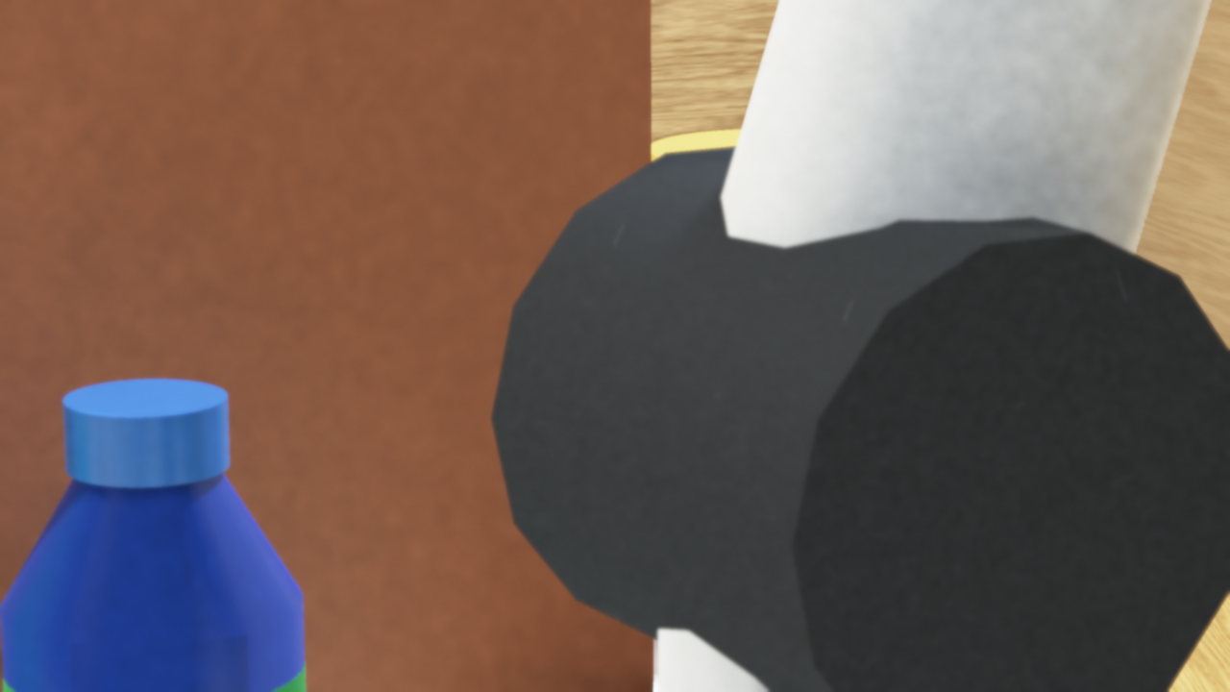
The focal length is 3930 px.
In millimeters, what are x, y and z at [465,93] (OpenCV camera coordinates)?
(-31, -53, 820)

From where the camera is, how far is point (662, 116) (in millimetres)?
4838

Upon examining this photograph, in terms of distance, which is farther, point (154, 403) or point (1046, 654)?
point (154, 403)

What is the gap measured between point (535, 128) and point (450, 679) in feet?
0.39

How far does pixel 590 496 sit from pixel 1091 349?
85 millimetres

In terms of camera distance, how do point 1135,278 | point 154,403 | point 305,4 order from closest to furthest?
point 1135,278, point 154,403, point 305,4

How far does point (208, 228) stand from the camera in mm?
782

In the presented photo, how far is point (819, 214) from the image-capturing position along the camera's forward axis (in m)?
0.60

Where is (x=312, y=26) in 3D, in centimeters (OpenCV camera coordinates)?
(-6.1, -6.4, 79.1)

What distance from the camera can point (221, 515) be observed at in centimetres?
71.5

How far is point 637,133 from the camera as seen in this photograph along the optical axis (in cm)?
85.3

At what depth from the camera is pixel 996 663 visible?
1.941 feet

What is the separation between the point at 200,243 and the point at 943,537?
243 millimetres

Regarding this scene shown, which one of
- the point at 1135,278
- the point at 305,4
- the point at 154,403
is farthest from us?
the point at 305,4

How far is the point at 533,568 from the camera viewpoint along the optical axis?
85.4 cm

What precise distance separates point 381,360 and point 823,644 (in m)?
0.26

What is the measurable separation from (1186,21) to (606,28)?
252 mm

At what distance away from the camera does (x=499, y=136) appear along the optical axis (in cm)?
82.8

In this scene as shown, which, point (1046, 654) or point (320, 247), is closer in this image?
point (1046, 654)

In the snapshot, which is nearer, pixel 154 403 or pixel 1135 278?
pixel 1135 278

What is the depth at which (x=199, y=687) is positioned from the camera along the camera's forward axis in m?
0.70

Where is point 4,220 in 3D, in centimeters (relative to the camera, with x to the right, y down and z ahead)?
(-11.6, -2.4, 75.0)

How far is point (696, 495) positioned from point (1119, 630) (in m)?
0.07
